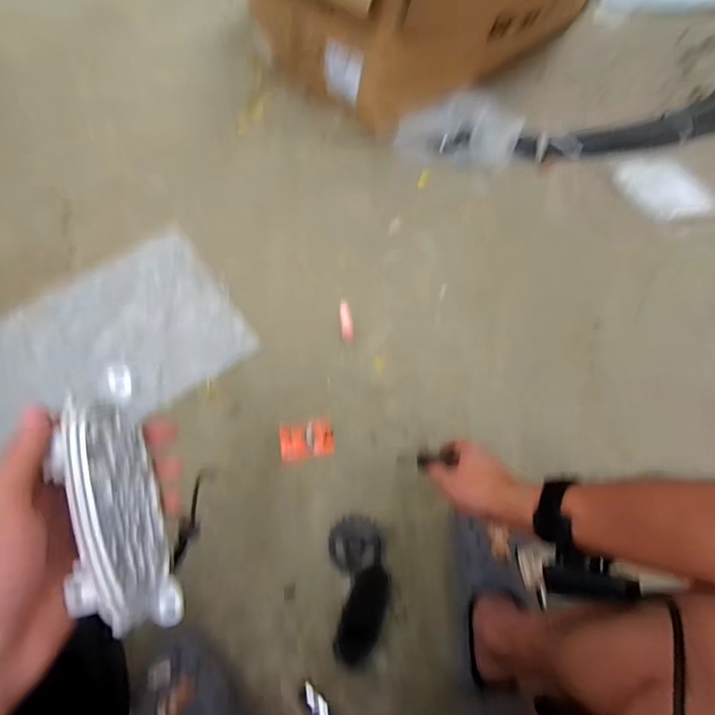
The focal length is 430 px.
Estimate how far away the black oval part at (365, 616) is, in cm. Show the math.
Edges: (377, 563), (348, 668)
True span ~ 15.3 cm
Apparent span = sqrt((377 - 348)**2 + (668 - 563)**2) = 109 px
Distance = focal length * true span / apparent span = 430 * 15.3 / 109 = 60.4 cm
